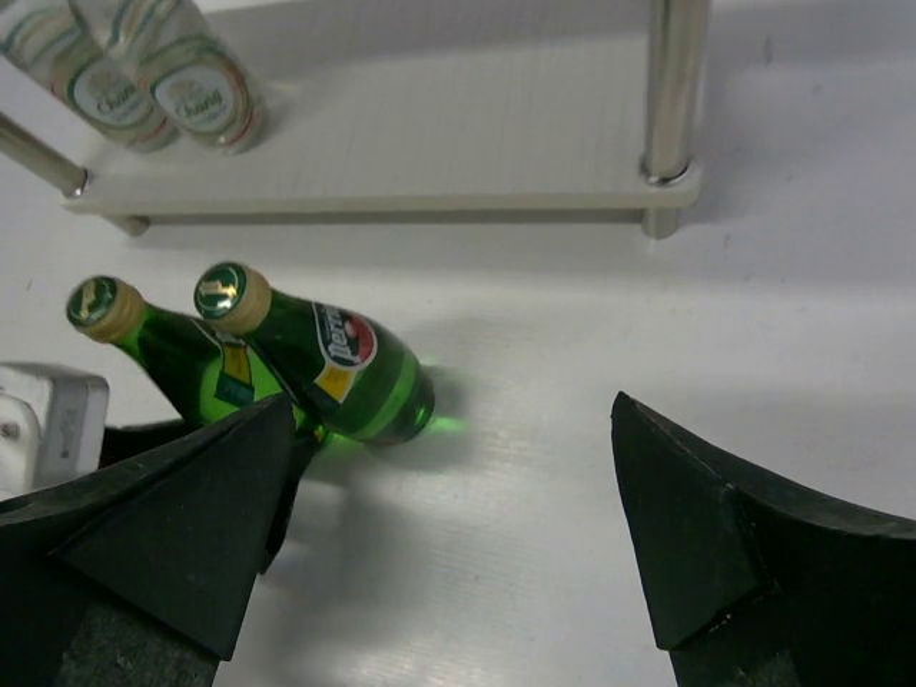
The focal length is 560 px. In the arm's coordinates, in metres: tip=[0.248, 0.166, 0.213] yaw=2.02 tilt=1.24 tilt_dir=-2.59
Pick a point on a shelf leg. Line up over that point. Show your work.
Shelf leg: pixel (679, 25)
Going straight down, the gripper lands at: (563, 486)
Gap right in the picture ≈ 0.079 m
Gap up in the picture ≈ 0.167 m
Picture right, in the arm's axes = (cos(yaw), sin(yaw)) = (cos(2.02), sin(2.02)) = (-0.434, 0.901)
Picture up, in the arm's axes = (-sin(yaw), cos(yaw)) = (-0.901, -0.434)
Move = gap right × picture right + gap up × picture up = 0.079 × (-0.434, 0.901) + 0.167 × (-0.901, -0.434) = (-0.185, -0.001) m
Target = tip + move = (0.248, 0.166) + (-0.185, -0.001) = (0.063, 0.165) m
Distance to move = √((-0.185)² + (-0.001)²) = 0.185 m
Lined up before moving (within 0.02 m)? 0.185 ≥ 0.02, so no
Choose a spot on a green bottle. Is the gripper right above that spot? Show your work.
Green bottle: pixel (345, 368)
Going straight down, the gripper lands at: (563, 486)
Gap right in the picture ≈ -0.091 m
Gap up in the picture ≈ 0.049 m
Picture right, in the arm's axes = (cos(yaw), sin(yaw)) = (cos(2.02), sin(2.02)) = (-0.434, 0.901)
Picture up, in the arm's axes = (-sin(yaw), cos(yaw)) = (-0.901, -0.434)
Move = gap right × picture right + gap up × picture up = -0.091 × (-0.434, 0.901) + 0.049 × (-0.901, -0.434) = (-0.005, -0.103) m
Target = tip + move = (0.248, 0.166) + (-0.005, -0.103) = (0.243, 0.063) m
Distance to move = √((-0.005)² + (-0.103)²) = 0.103 m
Lined up (within 0.02 m)? 0.103 ≥ 0.02, so no
